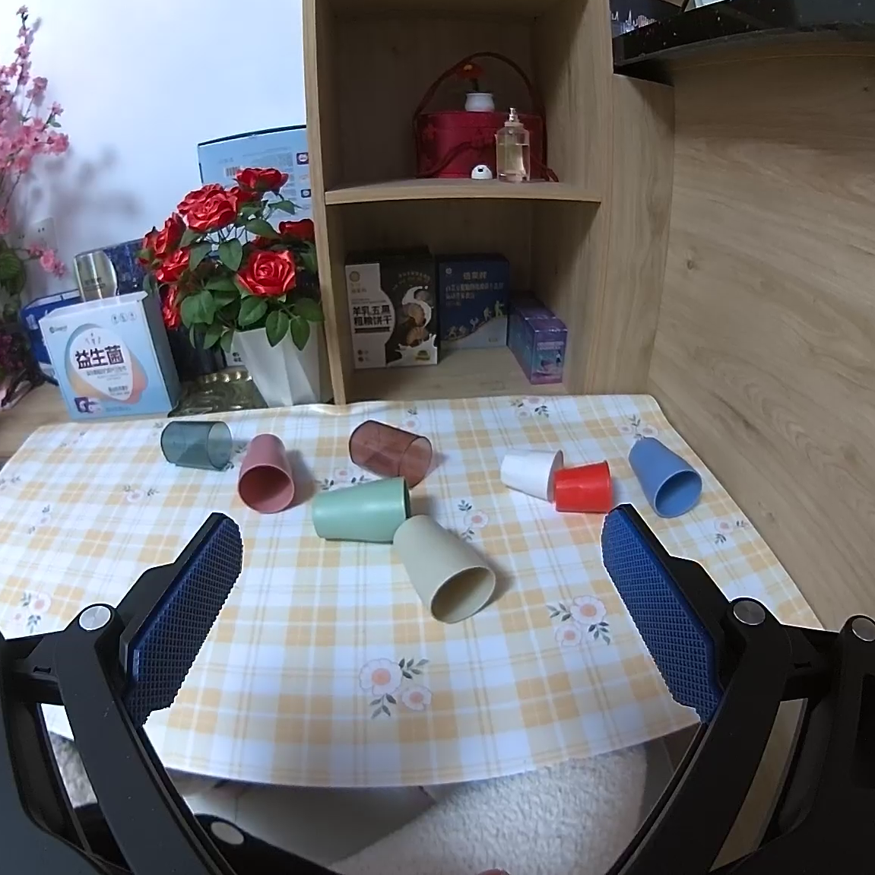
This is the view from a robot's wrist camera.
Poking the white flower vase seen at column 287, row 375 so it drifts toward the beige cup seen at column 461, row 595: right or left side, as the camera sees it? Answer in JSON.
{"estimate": "left"}
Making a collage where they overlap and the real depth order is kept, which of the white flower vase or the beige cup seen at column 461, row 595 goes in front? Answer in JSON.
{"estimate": "the beige cup"}
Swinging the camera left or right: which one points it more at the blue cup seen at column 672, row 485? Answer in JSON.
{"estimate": "right"}
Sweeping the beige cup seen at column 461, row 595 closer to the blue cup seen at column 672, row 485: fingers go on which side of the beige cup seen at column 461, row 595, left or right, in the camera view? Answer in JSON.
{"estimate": "left"}
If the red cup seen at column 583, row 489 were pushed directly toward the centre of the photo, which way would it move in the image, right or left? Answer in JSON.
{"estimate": "left"}
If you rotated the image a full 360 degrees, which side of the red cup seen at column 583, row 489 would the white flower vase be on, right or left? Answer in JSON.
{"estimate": "left"}
